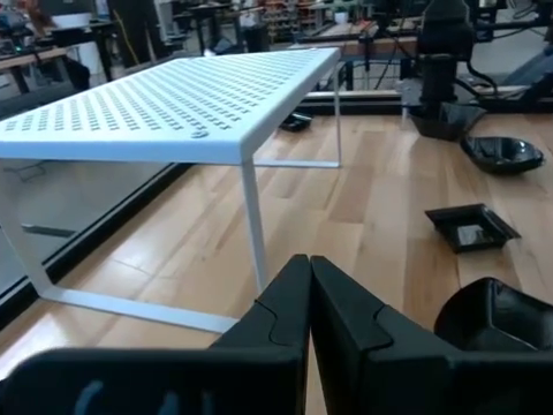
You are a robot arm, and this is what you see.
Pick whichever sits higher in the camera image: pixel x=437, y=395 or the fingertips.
In the camera image, the fingertips appear higher than pixel x=437, y=395.
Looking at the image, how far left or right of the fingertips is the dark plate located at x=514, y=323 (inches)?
Roughly 5 inches right for the dark plate located at x=514, y=323.
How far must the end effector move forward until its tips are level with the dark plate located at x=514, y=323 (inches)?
The dark plate located at x=514, y=323: 4 inches.
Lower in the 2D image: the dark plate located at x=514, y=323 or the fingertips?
The dark plate located at x=514, y=323 is lower in the 2D image.
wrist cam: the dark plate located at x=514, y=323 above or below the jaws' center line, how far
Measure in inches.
Should be 4 inches down.
